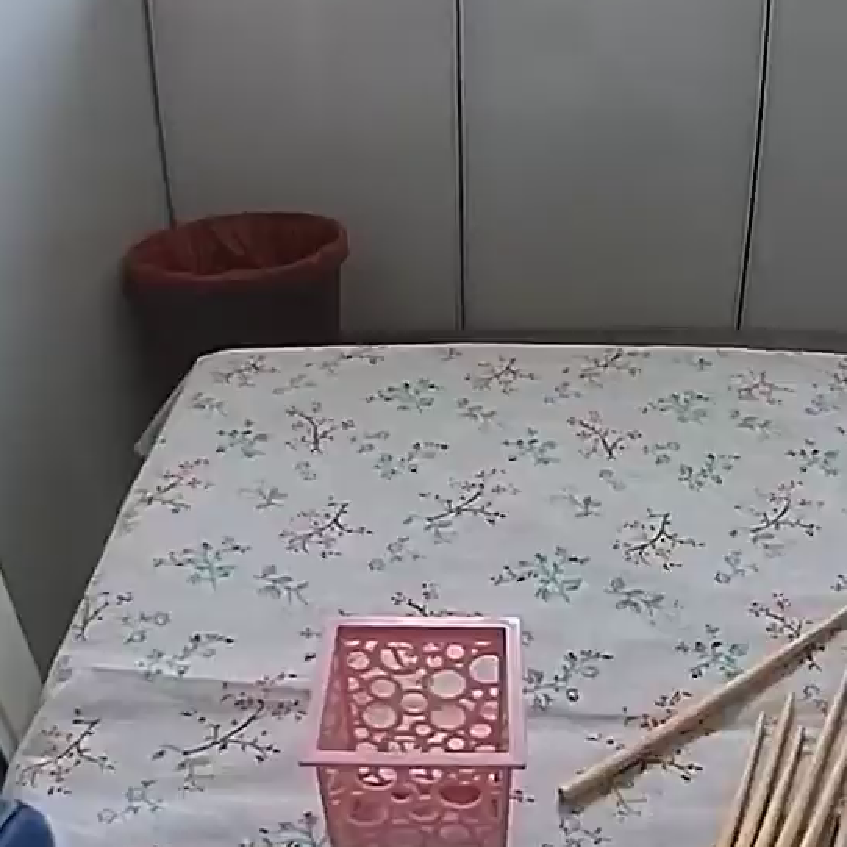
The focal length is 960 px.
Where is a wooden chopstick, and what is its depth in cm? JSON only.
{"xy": [771, 664], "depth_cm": 47.9}
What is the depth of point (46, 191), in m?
0.815
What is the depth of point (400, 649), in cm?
37.8
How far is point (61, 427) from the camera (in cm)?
88.2
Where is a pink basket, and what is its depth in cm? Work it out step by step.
Pixel: (397, 821)
Edges: (310, 764), (522, 764)
Apparent size = 522 - 310 = 212 px
Real size ≈ 7.2 cm
Distance = focal length × real size / apparent size = 960 × 7.2 / 212 = 32.6 cm
